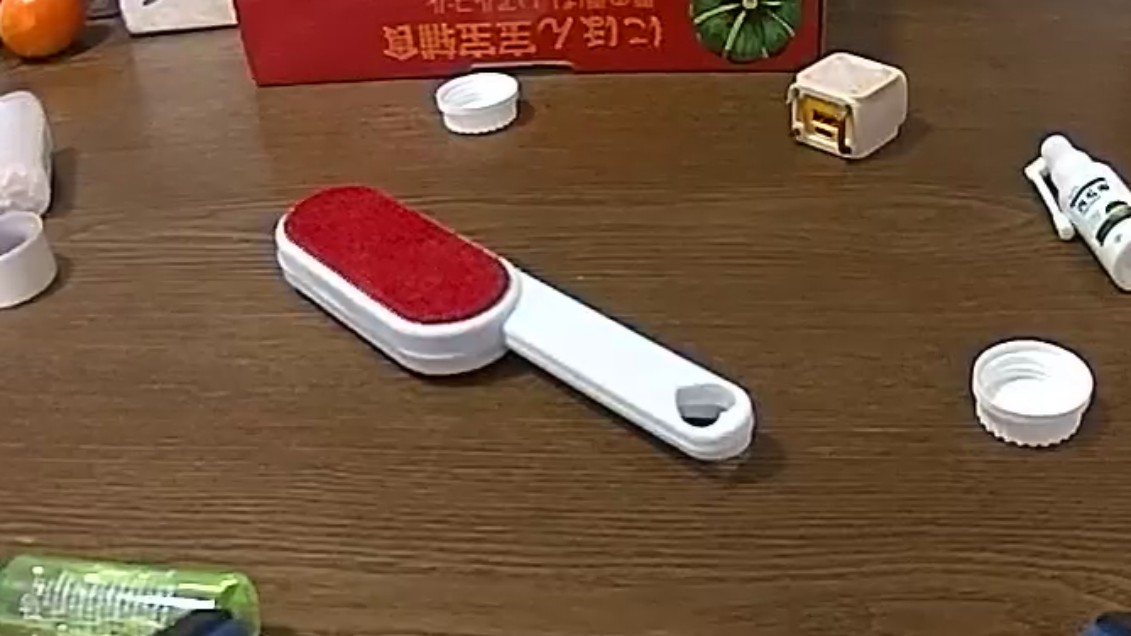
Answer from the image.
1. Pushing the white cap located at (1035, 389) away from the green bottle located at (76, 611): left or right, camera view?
right
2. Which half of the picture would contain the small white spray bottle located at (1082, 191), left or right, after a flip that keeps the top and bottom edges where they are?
left
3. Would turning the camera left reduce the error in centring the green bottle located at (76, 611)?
yes
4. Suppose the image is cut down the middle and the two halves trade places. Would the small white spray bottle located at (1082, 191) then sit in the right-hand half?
no
